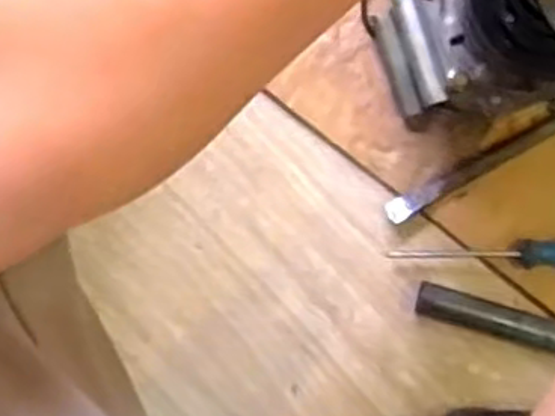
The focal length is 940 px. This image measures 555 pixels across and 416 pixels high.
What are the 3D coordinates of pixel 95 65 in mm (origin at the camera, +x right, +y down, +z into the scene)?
(-53, -42, 283)

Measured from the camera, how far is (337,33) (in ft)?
2.298

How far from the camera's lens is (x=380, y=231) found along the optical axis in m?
0.715

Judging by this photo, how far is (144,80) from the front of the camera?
295 mm

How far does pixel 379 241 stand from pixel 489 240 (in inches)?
3.46

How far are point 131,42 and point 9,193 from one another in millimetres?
57

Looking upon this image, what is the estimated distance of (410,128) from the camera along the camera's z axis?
0.715m

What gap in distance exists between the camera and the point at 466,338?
0.719m

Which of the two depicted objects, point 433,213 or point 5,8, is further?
point 433,213

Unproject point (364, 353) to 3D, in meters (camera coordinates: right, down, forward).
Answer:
(0.068, 0.113, 0.728)

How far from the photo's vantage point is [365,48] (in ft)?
2.323

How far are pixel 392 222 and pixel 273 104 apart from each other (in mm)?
127

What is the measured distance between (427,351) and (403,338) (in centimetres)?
2.2

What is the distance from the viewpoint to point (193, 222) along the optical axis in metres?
0.706

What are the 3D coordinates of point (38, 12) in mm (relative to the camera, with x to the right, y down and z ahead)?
(-66, -54, 270)

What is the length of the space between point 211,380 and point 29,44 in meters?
0.484

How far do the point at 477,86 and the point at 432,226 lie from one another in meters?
0.157

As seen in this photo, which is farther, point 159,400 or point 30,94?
point 159,400

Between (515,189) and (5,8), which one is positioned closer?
(5,8)

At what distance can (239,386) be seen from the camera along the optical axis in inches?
28.55

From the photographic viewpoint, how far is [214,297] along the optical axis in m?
0.719
